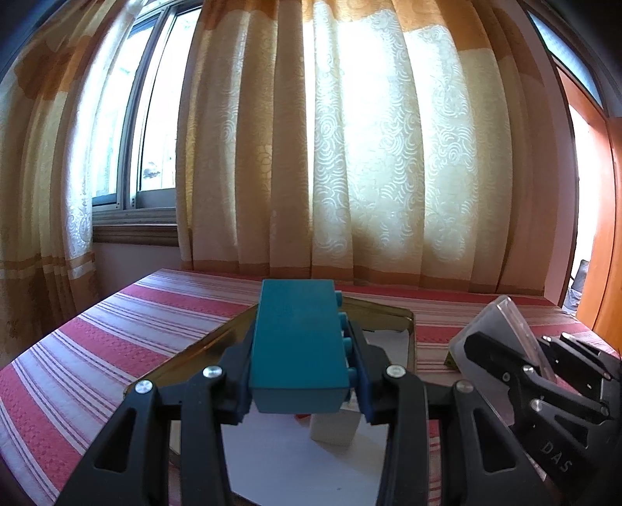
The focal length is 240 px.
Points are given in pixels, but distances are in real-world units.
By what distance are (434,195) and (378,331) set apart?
34.2 centimetres

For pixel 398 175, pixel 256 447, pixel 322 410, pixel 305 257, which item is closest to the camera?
pixel 322 410

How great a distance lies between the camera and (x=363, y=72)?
38.8 cm

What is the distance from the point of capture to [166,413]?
6.2 centimetres

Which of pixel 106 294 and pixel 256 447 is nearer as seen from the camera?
pixel 256 447

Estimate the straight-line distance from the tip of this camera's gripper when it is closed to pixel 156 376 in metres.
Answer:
0.13

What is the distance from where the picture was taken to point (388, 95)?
1.258ft

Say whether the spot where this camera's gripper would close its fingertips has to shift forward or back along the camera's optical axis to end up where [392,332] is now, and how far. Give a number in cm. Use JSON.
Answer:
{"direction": "forward", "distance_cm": 18.1}

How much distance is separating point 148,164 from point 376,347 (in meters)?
0.92

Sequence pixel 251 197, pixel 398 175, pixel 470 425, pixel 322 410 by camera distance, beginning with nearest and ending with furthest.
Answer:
pixel 470 425, pixel 322 410, pixel 398 175, pixel 251 197

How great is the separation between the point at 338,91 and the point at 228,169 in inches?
11.14

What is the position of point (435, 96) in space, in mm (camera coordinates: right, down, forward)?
(301, -387, 376)

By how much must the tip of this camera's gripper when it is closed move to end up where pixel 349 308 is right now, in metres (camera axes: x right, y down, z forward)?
(0.066, 0.026, 0.205)

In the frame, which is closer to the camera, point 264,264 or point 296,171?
point 296,171

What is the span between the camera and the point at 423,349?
292mm

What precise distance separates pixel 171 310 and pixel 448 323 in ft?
1.59

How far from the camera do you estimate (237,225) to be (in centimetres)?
49.4

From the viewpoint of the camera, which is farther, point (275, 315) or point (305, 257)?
point (305, 257)

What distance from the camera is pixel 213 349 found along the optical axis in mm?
220

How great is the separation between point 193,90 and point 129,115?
39.4cm

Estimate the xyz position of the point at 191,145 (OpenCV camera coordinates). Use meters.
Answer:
(-0.268, -0.285, 0.463)

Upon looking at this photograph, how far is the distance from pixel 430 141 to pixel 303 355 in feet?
1.76

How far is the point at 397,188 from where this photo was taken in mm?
443

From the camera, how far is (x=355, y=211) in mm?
506

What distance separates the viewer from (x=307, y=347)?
0.09 m

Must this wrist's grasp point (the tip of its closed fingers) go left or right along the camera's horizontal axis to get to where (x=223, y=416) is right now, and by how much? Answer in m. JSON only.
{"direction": "left", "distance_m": 0.026}

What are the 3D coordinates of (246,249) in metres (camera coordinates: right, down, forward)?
(-0.129, -0.038, 0.514)
